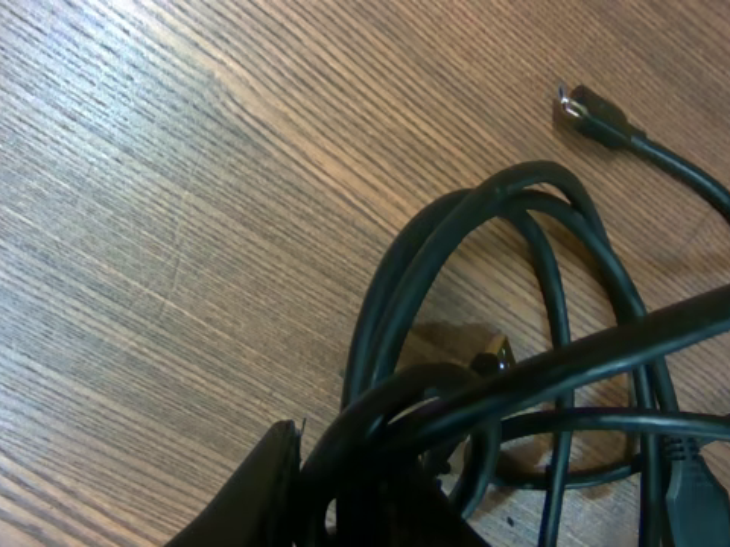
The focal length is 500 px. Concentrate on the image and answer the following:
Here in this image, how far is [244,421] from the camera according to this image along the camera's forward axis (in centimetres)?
15.6

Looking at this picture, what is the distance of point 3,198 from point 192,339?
0.068 m

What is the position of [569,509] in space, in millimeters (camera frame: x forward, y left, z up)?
(182, -74, -86)

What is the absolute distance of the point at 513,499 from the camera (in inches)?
6.98

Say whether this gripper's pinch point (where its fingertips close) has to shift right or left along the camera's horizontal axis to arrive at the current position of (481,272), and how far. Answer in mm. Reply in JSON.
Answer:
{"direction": "right", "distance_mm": 45}

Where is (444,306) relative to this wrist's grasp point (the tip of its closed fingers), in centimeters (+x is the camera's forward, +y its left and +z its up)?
(7.1, -3.2, 2.3)

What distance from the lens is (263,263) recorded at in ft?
0.501

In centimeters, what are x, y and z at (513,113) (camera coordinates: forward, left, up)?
(16.5, -4.9, 5.3)

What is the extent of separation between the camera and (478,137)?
0.535ft

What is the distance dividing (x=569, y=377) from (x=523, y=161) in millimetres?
110

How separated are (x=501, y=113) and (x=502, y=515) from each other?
0.140 metres

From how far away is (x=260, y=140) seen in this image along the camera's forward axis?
14.9 centimetres

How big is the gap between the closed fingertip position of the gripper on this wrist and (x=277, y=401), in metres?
0.067

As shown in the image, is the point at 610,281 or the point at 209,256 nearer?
the point at 209,256

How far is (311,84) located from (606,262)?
0.113 metres

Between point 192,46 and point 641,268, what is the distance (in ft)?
0.548

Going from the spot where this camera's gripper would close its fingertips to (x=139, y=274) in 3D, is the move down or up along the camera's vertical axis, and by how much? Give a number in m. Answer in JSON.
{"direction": "up", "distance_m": 0.034}

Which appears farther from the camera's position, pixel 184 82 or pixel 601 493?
pixel 601 493

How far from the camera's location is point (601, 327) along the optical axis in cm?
17.8

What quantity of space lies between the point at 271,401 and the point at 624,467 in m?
0.131

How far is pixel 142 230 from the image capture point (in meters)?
0.145

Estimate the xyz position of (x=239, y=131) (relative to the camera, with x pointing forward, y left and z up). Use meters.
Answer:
(0.148, 0.038, 0.043)

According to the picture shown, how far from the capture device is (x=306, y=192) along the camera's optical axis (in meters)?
0.153

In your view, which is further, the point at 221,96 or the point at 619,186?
the point at 619,186

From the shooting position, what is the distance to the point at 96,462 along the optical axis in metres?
0.148
